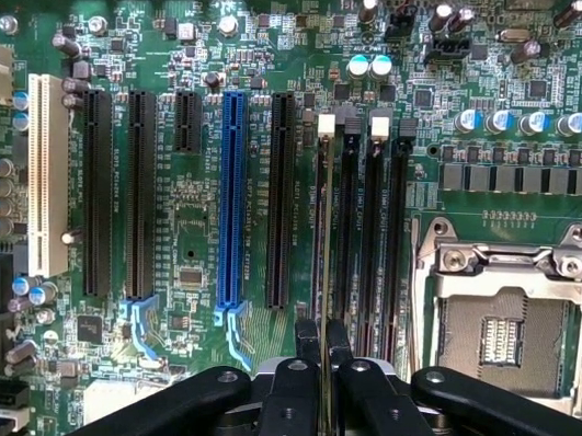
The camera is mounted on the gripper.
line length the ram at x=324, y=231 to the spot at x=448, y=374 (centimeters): 8.7
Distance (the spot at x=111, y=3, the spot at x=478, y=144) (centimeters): 17.0
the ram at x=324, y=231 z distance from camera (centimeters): 18.3
